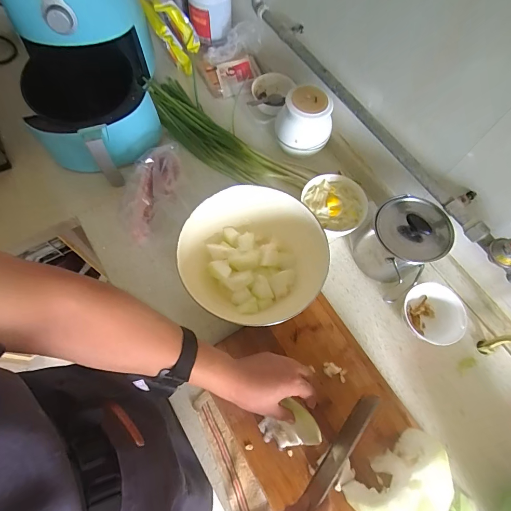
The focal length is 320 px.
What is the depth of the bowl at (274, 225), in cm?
61.5
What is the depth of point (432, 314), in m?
0.583
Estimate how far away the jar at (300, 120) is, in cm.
72.3
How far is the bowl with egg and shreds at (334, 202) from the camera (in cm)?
69.7
